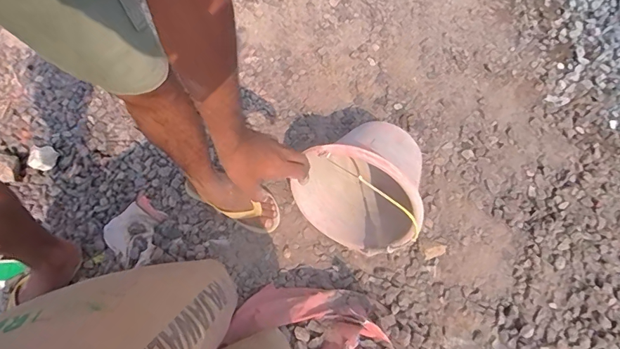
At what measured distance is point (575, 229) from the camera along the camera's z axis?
105.4 centimetres

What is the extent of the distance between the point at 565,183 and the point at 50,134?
138.1 centimetres

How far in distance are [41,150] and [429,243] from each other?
1.011m

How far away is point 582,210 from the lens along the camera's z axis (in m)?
1.076

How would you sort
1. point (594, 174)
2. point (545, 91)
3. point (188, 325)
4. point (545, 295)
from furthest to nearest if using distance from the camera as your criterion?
point (545, 91) → point (594, 174) → point (545, 295) → point (188, 325)

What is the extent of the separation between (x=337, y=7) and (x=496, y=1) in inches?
21.88

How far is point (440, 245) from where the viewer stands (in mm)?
1011

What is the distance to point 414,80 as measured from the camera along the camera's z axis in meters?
1.254

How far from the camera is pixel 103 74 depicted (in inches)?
21.01

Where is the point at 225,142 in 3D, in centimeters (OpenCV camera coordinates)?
(-10.5, -4.0, 52.2)

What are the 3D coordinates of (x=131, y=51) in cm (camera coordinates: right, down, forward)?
(-22.3, -15.3, 52.1)

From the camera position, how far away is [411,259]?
100.6 centimetres

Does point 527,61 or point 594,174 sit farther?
point 527,61

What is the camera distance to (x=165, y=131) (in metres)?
0.717

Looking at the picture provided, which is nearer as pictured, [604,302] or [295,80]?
[604,302]

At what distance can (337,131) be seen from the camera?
1139mm

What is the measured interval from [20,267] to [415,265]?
0.915 metres

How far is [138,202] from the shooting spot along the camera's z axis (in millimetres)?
1012

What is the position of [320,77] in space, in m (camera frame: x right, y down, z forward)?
(0.033, -0.293, 1.253)

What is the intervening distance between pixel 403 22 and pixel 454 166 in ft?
1.757

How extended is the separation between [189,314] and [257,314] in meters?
0.266

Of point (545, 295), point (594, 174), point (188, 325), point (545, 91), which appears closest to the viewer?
point (188, 325)

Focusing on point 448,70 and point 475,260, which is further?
point 448,70
